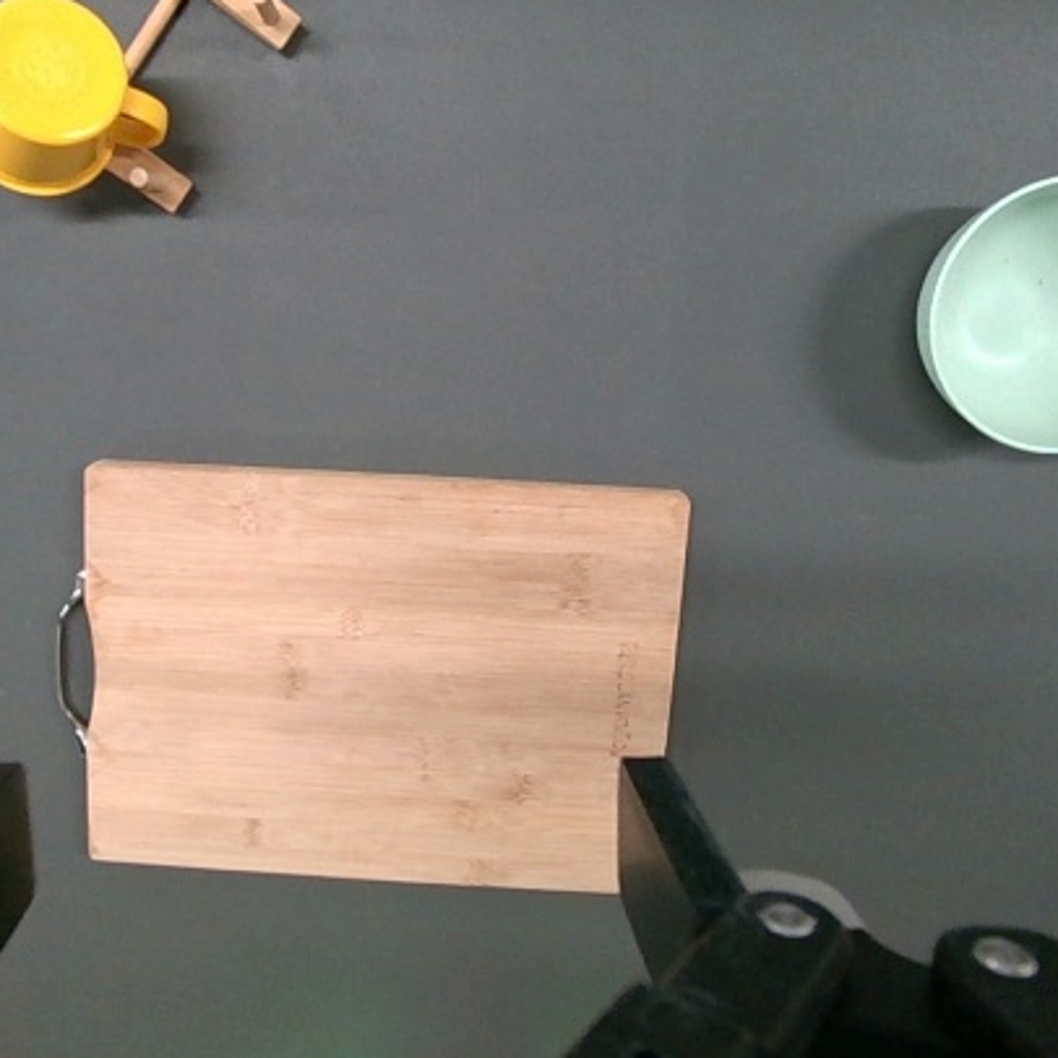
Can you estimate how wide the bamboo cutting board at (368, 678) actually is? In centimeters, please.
32.7 centimeters.
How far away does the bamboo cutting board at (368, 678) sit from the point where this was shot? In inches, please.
22.5 inches.
